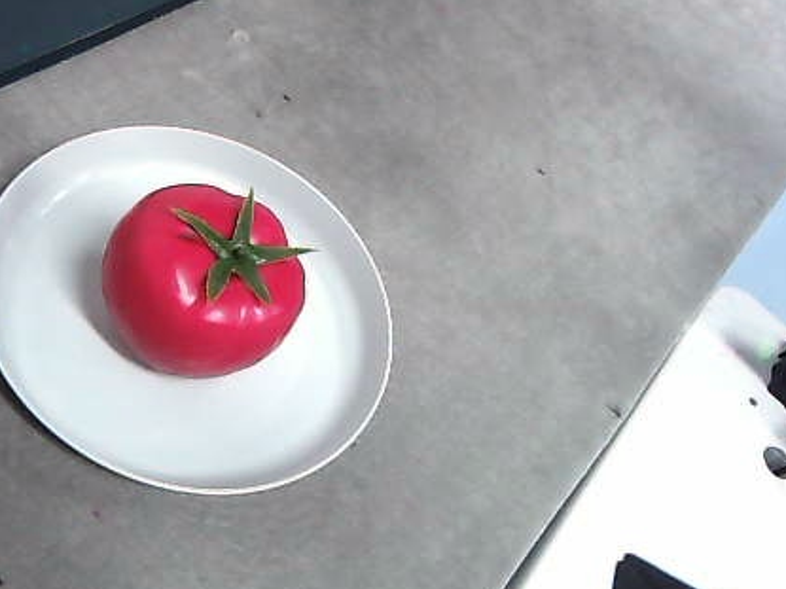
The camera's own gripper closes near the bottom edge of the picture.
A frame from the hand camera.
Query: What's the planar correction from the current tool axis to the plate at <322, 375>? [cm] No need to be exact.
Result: Go 1 cm to the right and 7 cm down.
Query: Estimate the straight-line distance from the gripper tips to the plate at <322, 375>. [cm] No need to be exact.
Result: The gap is 28 cm.
